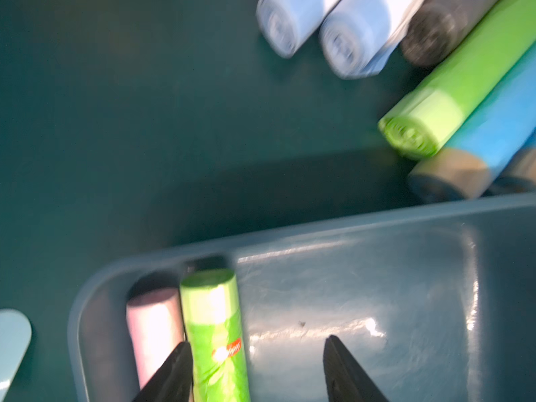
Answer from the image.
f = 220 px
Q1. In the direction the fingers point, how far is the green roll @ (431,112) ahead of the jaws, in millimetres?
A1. 123 mm.

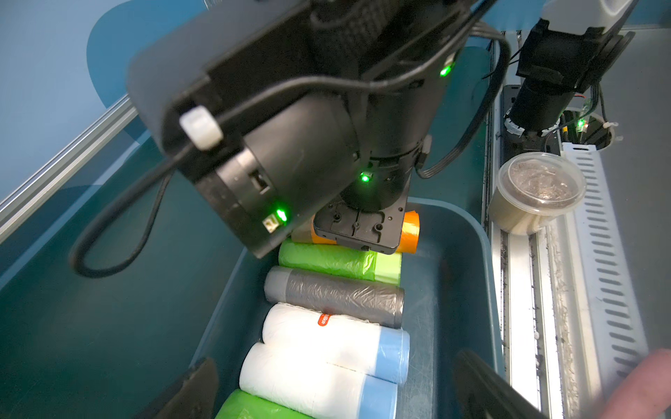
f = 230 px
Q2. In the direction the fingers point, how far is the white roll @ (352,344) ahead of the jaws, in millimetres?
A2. 85 mm.

